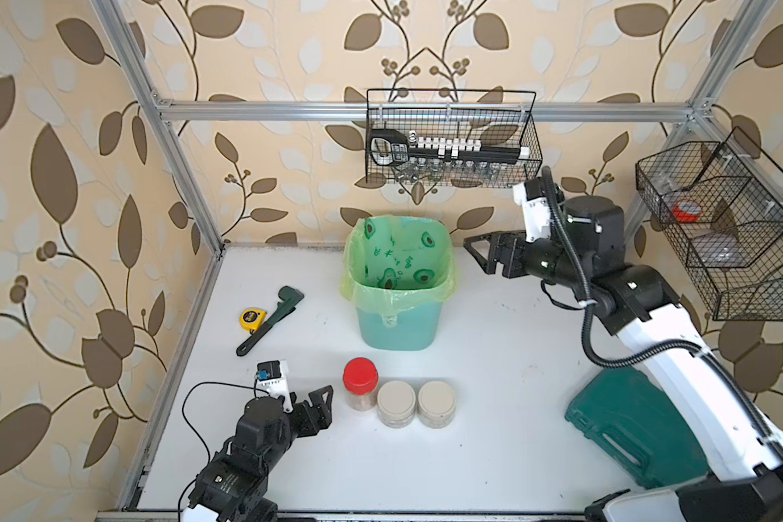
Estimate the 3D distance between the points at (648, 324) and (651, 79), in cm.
69.5
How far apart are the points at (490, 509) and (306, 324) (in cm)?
58.4
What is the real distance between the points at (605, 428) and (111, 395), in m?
0.977
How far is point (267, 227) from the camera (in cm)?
121.7
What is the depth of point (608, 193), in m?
1.105
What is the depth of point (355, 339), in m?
1.019
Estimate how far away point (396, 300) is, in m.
0.797
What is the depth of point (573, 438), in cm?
88.0
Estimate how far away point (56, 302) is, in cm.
68.8
